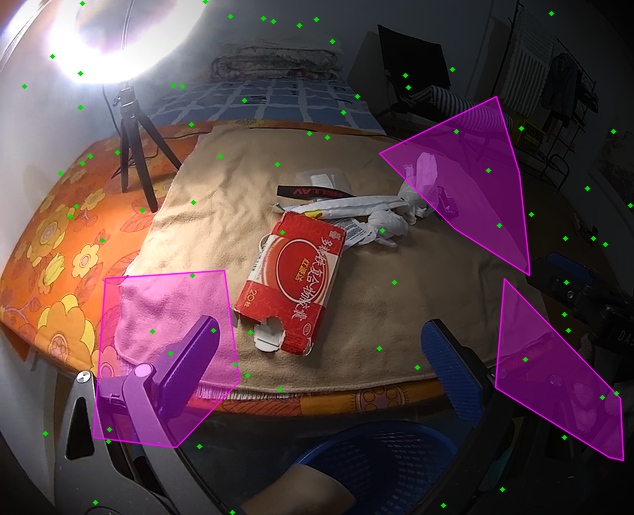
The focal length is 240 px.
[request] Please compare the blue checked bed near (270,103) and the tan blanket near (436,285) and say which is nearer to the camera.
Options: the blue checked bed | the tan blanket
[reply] the tan blanket
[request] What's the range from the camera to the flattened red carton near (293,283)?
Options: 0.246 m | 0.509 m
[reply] 0.246 m
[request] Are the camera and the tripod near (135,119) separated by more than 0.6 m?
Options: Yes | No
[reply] No
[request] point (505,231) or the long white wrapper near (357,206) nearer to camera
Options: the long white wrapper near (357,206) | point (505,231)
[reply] the long white wrapper near (357,206)
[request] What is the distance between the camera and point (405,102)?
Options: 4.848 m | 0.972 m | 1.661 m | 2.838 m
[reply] 0.972 m
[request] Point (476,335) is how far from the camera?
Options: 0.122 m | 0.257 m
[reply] 0.257 m
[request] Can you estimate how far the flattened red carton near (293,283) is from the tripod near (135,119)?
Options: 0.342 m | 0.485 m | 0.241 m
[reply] 0.342 m
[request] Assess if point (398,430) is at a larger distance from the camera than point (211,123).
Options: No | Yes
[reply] No
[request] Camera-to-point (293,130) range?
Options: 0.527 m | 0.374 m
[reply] 0.527 m
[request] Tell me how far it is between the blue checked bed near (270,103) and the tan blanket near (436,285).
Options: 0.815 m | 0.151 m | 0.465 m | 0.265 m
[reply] 0.815 m
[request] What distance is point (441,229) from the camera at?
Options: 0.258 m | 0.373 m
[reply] 0.373 m
